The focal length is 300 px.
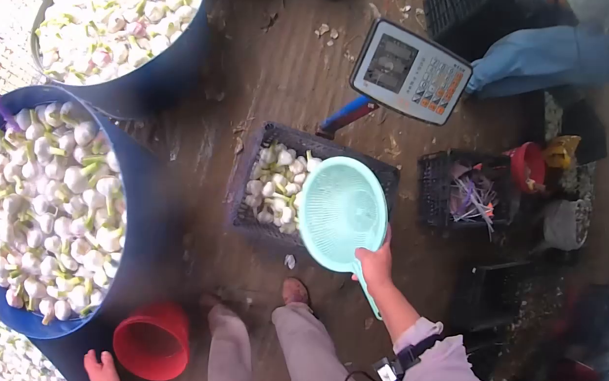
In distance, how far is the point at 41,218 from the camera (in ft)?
1.70

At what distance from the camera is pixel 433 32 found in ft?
4.15

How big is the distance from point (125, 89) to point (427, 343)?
1.18 m

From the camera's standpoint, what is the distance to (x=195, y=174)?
99.9cm

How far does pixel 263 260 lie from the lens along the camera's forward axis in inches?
41.21

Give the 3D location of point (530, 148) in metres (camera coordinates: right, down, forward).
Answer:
(1.197, -0.154, 1.229)

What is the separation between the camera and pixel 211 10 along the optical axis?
1.02 m

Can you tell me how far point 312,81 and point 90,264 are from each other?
1.00 meters

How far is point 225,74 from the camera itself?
41.12 inches

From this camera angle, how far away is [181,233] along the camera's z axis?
0.98 meters

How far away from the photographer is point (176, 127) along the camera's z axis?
993 millimetres

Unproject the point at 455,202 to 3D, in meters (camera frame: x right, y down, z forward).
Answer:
(0.659, 0.073, 1.193)

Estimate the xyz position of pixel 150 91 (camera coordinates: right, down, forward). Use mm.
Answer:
(-567, -358, 962)

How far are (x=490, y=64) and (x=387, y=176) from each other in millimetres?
829

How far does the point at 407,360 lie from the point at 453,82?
20.21 inches

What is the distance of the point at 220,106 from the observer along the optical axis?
40.99 inches

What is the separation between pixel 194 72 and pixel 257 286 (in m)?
0.83

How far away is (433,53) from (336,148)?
429 mm
